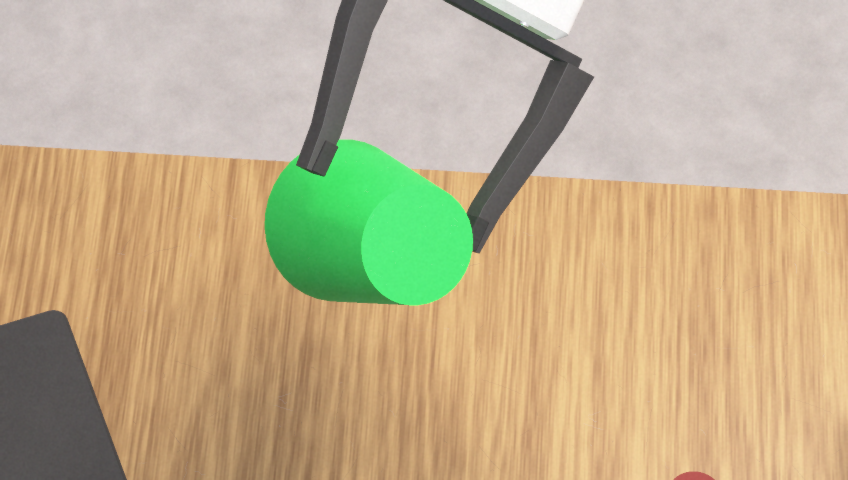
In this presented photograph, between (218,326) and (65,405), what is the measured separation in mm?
112

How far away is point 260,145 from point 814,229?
128.9 cm

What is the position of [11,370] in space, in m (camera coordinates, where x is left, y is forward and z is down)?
(0.252, 1.758, 0.080)

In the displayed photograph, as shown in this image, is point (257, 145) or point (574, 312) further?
point (257, 145)

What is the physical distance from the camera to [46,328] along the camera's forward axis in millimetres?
1775

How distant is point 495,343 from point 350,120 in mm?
1307

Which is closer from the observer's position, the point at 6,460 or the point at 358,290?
the point at 358,290

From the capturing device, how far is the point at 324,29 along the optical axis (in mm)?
3145

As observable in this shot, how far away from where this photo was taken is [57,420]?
5.701 ft

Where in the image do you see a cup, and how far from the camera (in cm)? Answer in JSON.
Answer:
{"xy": [366, 230], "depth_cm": 139.2}

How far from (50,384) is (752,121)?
146.5cm

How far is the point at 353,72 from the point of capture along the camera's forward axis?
1.423 metres

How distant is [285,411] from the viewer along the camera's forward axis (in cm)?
175.7

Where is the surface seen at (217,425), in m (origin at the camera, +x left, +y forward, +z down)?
(0.126, 1.751, 0.113)

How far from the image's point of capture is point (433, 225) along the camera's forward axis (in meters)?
1.406

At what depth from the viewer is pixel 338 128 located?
56.09 inches

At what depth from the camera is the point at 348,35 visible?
4.656 ft

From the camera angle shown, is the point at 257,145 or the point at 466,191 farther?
the point at 257,145
